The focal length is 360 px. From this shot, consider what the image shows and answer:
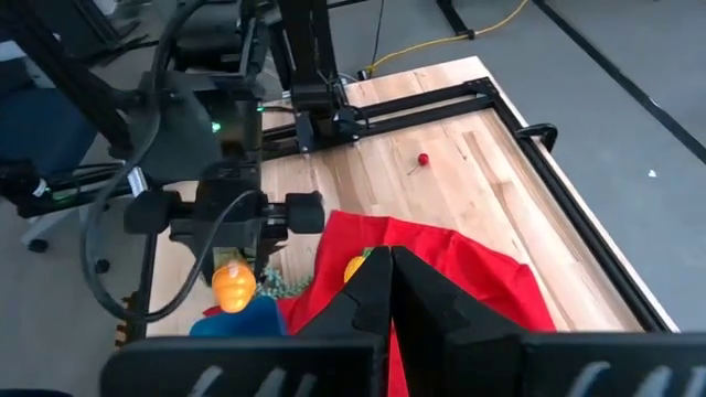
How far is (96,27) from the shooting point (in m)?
2.554

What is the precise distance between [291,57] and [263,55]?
1.016ft

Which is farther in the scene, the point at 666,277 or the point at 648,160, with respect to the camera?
the point at 648,160

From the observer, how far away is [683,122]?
6.062 ft

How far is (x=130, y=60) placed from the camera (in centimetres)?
257.7

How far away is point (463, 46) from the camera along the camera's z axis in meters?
2.418

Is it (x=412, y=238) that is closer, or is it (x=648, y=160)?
(x=412, y=238)

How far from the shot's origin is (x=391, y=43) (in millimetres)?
2505

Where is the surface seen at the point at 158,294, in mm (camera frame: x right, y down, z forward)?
(-342, 163, 601)

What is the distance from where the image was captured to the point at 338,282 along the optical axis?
0.580 metres

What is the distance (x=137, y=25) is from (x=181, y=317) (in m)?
3.171

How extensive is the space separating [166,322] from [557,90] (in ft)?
7.423

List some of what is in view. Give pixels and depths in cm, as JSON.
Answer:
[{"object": "small red berry", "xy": [420, 160], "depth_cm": 70.5}]

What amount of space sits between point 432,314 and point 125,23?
362.1 centimetres

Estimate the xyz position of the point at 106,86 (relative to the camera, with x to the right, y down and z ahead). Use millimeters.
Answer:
(-402, -178, 562)

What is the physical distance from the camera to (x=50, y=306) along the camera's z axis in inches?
59.49

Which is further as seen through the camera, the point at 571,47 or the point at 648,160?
the point at 571,47

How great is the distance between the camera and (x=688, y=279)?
1.375m
